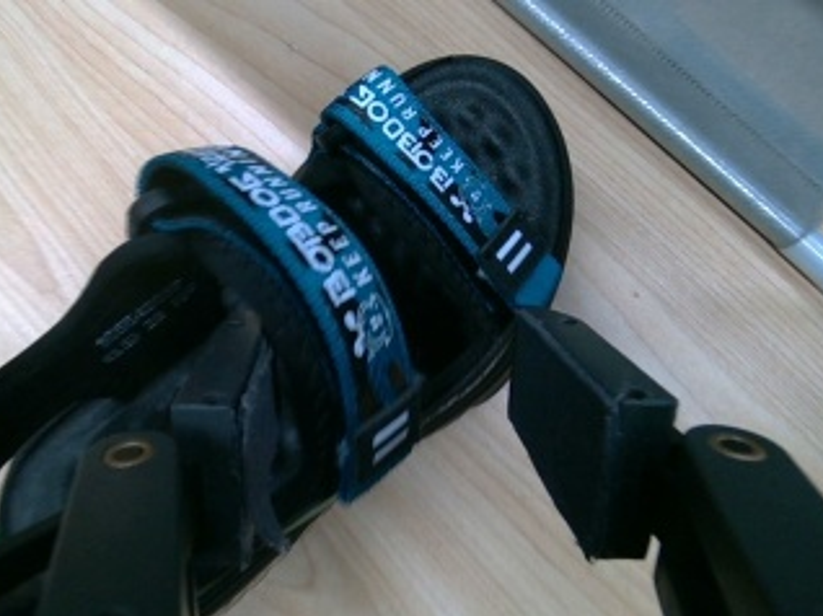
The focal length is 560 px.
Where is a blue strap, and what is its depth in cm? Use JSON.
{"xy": [381, 115], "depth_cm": 11.5}
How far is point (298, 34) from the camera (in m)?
0.193
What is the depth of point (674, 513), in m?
0.068
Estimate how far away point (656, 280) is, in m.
0.185
